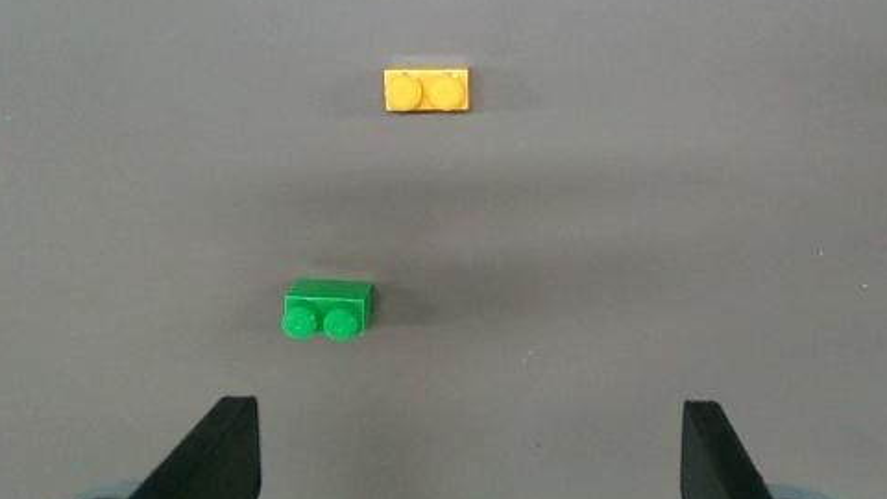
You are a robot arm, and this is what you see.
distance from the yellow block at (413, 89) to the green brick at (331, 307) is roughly 7.4 inches
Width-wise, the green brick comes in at 2.6 inches.
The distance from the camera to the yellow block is 20.9 inches.
